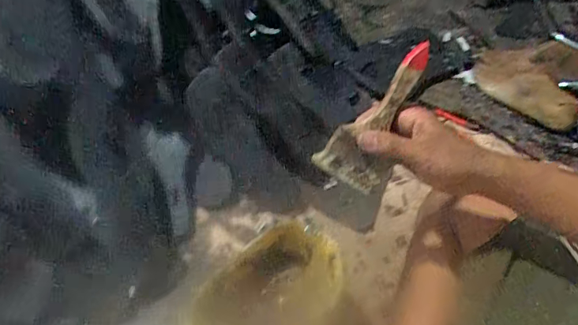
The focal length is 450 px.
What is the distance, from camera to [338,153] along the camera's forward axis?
457 mm

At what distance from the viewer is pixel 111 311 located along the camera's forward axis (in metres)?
0.571

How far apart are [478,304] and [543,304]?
0.202 feet

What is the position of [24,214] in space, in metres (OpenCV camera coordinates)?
(-0.324, 0.063, 0.547)

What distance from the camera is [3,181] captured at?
529mm

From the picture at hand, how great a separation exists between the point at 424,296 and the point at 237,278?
0.738 feet

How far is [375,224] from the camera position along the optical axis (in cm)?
69.4

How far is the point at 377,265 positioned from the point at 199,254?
10.20 inches

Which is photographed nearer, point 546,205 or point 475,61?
point 546,205

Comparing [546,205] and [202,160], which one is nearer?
[546,205]

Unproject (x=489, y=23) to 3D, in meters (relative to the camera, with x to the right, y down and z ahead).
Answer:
(0.496, -0.344, 1.103)

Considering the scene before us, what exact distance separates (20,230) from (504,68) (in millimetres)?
962

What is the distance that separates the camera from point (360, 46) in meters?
0.959

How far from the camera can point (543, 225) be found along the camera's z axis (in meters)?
0.457

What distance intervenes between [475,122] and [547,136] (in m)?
0.149

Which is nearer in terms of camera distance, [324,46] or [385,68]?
[324,46]

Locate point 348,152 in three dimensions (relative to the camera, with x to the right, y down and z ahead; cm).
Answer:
(6.1, -1.0, 45.5)

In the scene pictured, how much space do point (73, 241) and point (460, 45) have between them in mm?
888

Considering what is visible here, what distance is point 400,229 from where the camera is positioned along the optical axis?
687 millimetres

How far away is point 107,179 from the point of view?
590 mm

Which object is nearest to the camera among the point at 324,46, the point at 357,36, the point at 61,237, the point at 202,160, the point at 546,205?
the point at 546,205

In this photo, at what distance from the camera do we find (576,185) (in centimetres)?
44.1

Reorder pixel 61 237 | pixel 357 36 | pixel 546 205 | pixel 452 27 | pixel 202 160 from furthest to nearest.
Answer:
pixel 452 27, pixel 357 36, pixel 202 160, pixel 61 237, pixel 546 205
